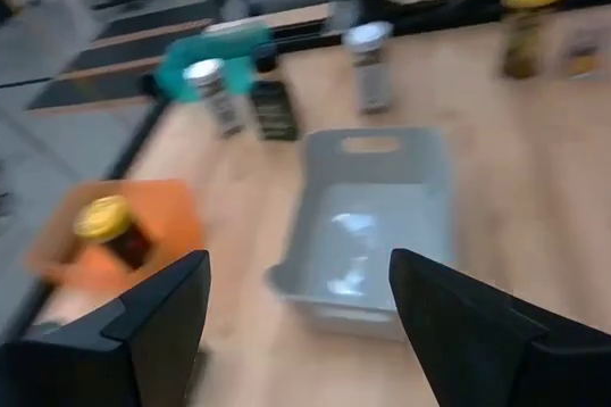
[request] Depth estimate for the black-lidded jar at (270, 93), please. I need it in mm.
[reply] 463 millimetres.
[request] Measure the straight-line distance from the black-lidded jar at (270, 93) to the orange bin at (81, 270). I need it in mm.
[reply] approx 299 millimetres
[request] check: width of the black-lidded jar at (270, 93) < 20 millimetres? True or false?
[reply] false
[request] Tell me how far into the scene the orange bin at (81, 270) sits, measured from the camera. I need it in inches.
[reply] It's roughly 15.1 inches from the lens.
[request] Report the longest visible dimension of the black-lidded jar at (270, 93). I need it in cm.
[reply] 12.8 centimetres or so.
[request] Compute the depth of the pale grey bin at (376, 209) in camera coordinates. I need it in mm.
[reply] 404 millimetres.
